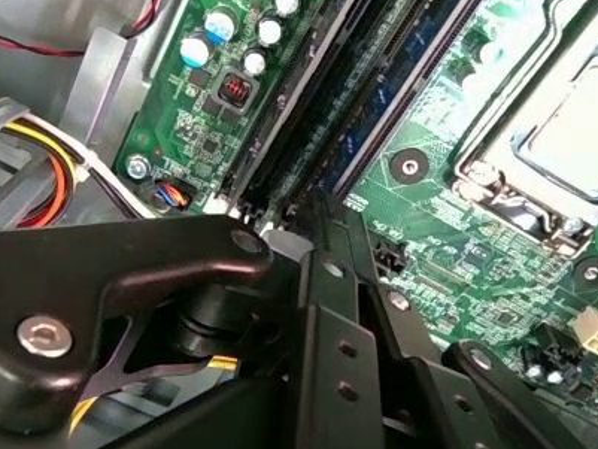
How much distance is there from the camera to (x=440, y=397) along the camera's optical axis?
9.3 centimetres

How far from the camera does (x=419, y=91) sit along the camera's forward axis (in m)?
0.172

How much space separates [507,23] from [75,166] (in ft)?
0.419

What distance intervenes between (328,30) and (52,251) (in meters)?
0.091

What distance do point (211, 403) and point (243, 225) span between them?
0.164ft

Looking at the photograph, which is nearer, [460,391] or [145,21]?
[460,391]

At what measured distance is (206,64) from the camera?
17.0 centimetres

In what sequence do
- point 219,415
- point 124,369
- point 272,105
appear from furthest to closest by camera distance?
point 272,105, point 124,369, point 219,415

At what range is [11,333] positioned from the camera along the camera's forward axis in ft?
0.230

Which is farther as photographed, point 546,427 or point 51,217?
point 51,217

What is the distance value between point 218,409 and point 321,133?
11.1 cm

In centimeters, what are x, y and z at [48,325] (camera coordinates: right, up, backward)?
(-3.2, -1.3, -7.4)

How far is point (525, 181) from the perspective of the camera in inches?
7.15

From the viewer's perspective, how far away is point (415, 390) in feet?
0.320

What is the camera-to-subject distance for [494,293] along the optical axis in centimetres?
20.8

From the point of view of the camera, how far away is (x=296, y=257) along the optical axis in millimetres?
134

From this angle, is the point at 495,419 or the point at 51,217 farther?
the point at 51,217

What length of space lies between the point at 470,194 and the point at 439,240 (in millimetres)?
20

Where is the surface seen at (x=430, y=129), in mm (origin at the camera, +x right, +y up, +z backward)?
(39, 28, -181)

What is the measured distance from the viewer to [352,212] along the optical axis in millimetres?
167

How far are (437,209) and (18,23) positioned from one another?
0.144 m

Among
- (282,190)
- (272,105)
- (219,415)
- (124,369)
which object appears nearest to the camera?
(219,415)

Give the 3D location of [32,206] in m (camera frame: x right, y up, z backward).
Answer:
(-0.072, 0.005, -0.158)
